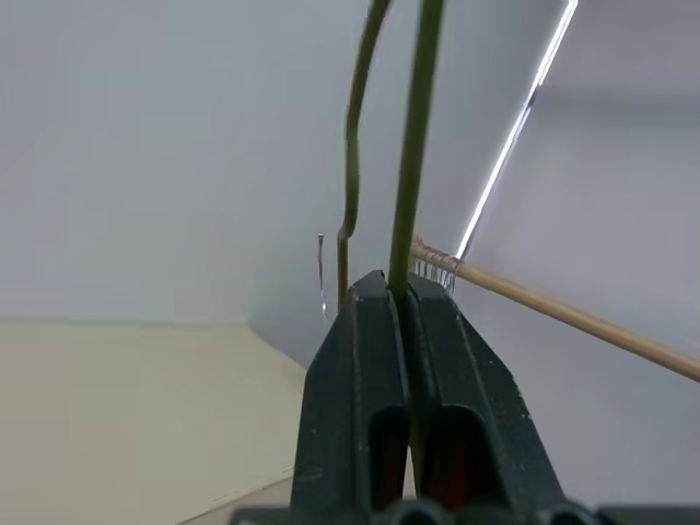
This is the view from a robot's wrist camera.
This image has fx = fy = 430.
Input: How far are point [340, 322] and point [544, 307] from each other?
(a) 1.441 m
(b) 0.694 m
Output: (b) 0.694 m
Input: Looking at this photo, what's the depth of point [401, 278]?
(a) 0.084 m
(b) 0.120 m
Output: (a) 0.084 m
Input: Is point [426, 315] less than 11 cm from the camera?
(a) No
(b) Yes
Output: (b) Yes
